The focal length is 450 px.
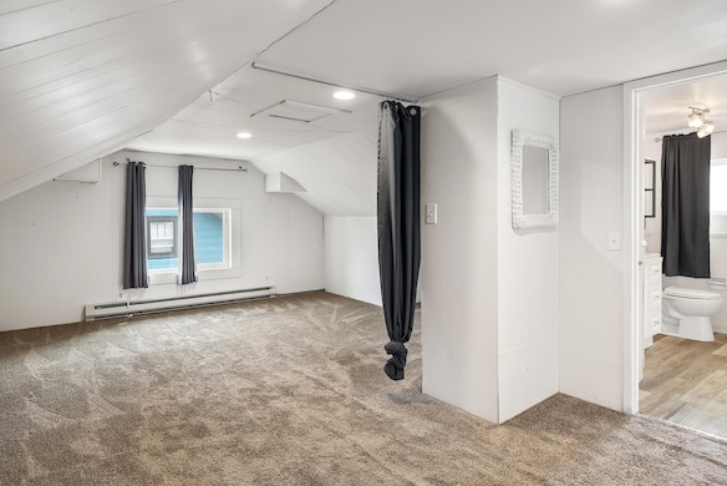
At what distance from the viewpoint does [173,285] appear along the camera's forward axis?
6126 millimetres

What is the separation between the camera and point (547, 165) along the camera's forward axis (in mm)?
3014

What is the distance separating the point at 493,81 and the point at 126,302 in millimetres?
5144

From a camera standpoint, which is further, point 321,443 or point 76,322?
point 76,322

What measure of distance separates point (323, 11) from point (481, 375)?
219 cm

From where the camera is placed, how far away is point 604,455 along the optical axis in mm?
2347

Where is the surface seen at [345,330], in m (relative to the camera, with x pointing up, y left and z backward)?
(-0.95, 0.19, -4.96)

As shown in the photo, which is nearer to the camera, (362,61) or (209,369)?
(362,61)

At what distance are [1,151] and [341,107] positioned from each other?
2.32 m

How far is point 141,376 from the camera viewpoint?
3634mm

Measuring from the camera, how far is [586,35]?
202 cm

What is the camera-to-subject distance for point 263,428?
2722 millimetres

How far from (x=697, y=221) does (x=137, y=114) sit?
5110 millimetres

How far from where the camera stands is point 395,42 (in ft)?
7.05

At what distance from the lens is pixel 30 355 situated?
4201 millimetres

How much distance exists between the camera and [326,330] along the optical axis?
196 inches

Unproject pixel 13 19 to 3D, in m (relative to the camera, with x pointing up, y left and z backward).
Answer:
(0.24, 0.38, -0.50)

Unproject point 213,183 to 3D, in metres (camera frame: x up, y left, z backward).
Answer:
(0.83, 2.09, -6.39)

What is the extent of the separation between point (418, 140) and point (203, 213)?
436 cm

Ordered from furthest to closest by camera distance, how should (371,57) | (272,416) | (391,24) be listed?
(272,416) > (371,57) > (391,24)

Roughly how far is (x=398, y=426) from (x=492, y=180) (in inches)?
61.8

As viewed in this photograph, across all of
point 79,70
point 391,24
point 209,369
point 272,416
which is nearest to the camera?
point 79,70

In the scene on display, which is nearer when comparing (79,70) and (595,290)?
(79,70)
